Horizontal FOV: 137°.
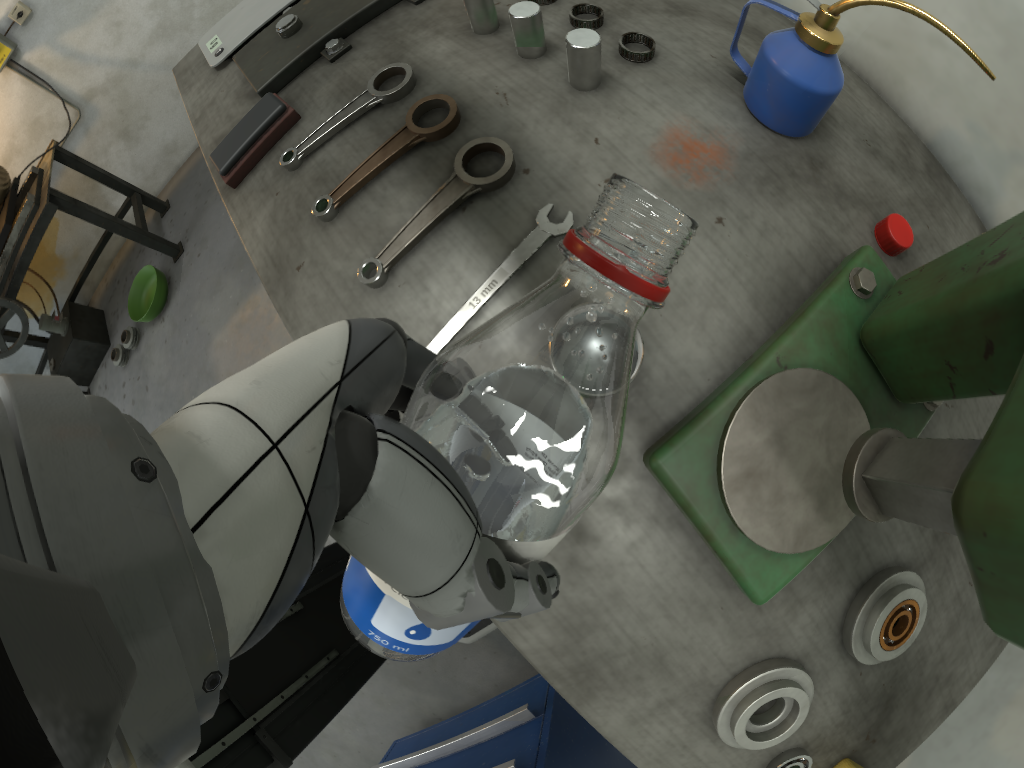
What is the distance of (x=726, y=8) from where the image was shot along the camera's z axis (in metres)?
0.31

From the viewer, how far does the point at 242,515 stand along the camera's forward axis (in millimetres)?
51

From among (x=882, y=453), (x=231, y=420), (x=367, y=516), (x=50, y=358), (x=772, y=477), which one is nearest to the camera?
(x=231, y=420)

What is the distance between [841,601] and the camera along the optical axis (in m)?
0.25

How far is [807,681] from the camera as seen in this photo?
23.0cm

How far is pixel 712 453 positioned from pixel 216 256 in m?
1.94

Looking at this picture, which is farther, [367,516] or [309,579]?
[309,579]

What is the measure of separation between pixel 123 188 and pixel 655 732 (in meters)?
2.52

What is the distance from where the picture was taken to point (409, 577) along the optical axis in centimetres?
8.8

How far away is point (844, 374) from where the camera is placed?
23.2 centimetres

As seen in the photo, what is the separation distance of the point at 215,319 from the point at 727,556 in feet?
6.01

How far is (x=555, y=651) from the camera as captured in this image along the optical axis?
11.20 inches

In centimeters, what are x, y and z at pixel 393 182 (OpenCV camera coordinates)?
(-10.4, -17.7, 34.0)

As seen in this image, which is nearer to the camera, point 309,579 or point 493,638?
point 309,579

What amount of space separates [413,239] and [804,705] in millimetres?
493

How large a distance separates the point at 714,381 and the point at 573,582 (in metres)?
0.18

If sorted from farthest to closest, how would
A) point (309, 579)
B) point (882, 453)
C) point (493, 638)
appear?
point (493, 638)
point (309, 579)
point (882, 453)

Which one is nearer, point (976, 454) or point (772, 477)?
point (976, 454)

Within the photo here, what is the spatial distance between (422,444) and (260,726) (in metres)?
0.53

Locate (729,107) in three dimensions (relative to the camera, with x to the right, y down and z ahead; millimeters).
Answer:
(198, -251, 299)

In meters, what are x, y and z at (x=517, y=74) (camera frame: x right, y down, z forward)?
(0.005, -0.292, 0.333)

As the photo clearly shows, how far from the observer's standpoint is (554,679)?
0.28m

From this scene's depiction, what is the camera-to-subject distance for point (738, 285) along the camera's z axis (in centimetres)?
28.7
